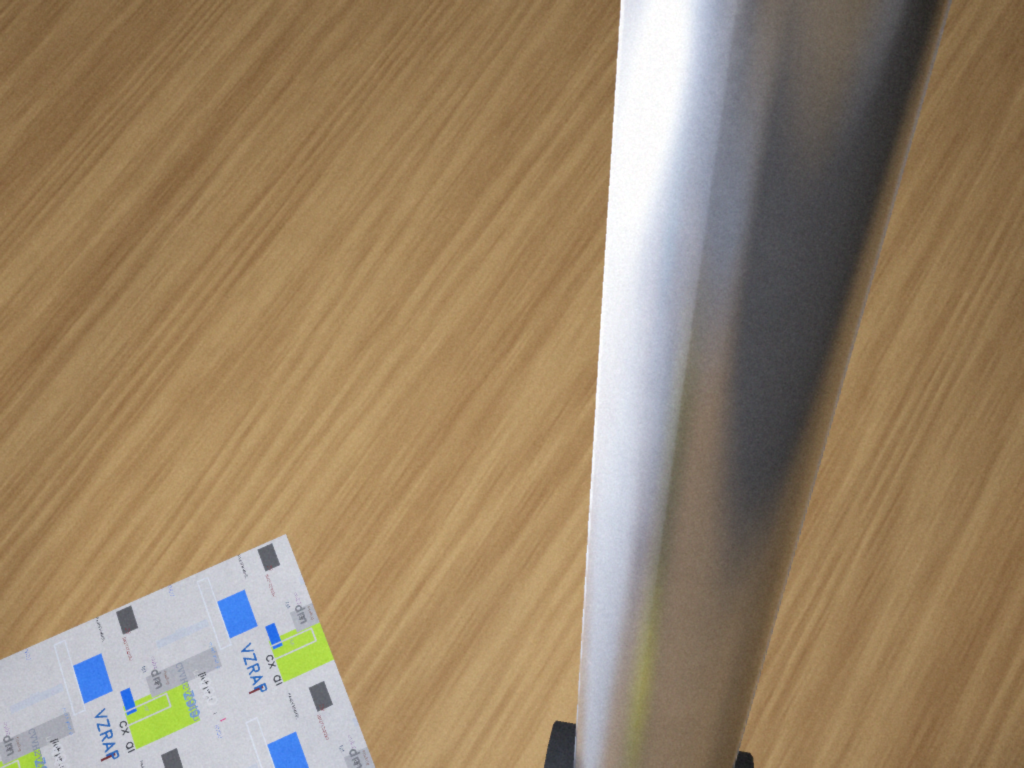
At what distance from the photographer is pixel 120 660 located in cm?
61.4

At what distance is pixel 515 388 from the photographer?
658mm

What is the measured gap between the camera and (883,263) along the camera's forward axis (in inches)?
26.45

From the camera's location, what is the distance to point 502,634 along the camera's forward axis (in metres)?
0.607

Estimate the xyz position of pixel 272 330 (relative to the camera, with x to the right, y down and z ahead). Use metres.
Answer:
(-0.131, -0.029, 0.681)

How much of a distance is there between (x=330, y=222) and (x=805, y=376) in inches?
20.24

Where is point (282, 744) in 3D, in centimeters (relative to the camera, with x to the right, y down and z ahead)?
(-10.9, 17.2, 59.3)

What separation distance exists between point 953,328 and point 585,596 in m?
0.403

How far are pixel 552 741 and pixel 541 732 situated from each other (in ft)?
0.546

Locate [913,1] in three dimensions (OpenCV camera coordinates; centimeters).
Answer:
(5.5, -5.2, 17.0)

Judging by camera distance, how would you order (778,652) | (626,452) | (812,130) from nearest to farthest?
(812,130)
(626,452)
(778,652)

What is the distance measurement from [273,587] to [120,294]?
196 millimetres

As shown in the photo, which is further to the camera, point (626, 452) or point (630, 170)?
point (626, 452)

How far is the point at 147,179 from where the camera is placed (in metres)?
0.726

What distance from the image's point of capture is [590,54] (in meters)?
0.739

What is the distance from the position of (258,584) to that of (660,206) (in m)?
0.467

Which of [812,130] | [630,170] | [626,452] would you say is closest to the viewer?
[812,130]

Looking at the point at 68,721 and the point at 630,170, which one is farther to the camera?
the point at 68,721

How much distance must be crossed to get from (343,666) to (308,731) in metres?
0.034

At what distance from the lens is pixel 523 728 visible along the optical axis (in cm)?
58.8

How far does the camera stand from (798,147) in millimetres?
183

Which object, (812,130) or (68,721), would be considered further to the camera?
(68,721)

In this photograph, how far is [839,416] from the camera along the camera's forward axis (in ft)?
2.097
